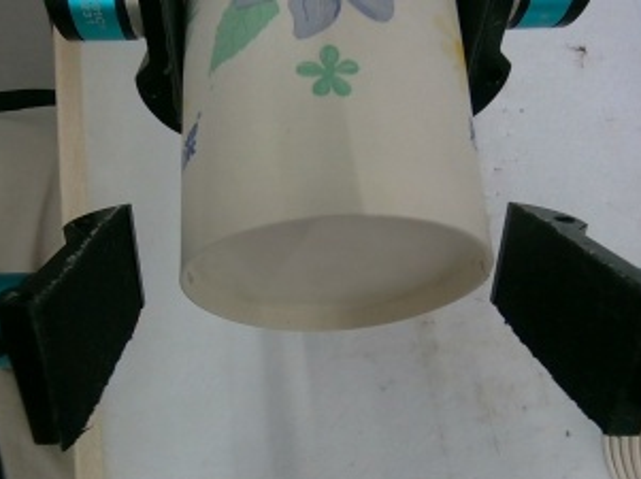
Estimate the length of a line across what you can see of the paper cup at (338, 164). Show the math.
Physical size ≈ 4.7 cm
Endpoints: (184, 164), (475, 164)
Apparent size = 475 − 184 = 291 px
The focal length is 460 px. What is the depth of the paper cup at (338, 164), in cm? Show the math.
Distance from the camera = focal length × physical size / apparent size = 460 × 4.7 / 291 = 7.4 cm
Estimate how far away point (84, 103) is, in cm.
22.4
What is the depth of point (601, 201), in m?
0.22
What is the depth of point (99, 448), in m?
0.19
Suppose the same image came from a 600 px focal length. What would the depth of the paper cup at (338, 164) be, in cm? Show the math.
Distance from the camera = focal length × physical size / apparent size = 600 × 4.7 / 291 = 9.7 cm
